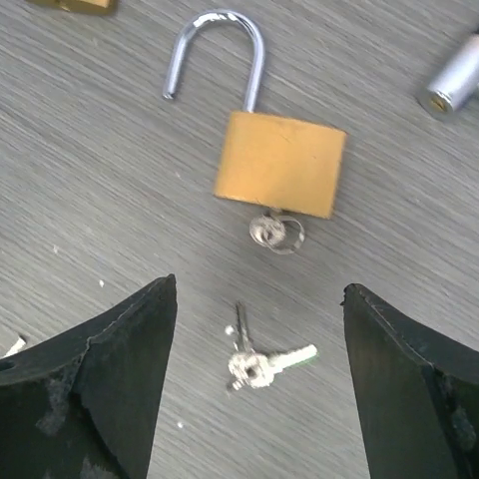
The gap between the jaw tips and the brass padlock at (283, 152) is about 110 mm.
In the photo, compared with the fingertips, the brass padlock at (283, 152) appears higher.
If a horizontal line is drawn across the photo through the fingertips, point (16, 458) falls below it.
